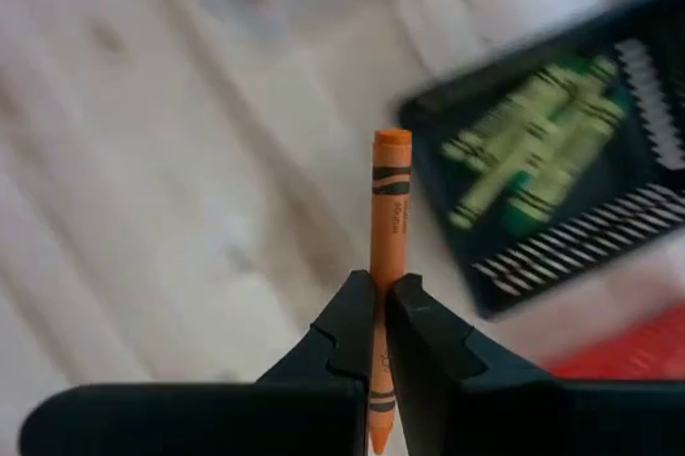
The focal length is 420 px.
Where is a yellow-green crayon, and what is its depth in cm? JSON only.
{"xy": [533, 204], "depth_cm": 24.0}
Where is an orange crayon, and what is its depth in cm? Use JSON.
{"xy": [394, 142], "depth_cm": 9.3}
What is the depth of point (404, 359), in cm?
8.4
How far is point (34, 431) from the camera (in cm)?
3.4
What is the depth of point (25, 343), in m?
0.244
